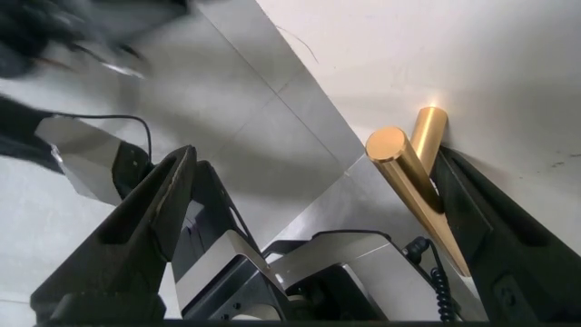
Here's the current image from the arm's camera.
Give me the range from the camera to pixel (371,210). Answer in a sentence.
Seen from the camera, pixel (371,210) lies at a depth of 87.7 centimetres.

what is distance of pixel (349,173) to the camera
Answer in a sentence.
Pixel (349,173) has a depth from the camera of 95.2 centimetres.

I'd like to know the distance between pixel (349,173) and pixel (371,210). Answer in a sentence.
Taking depth into account, pixel (349,173) and pixel (371,210) are 14.0 centimetres apart.

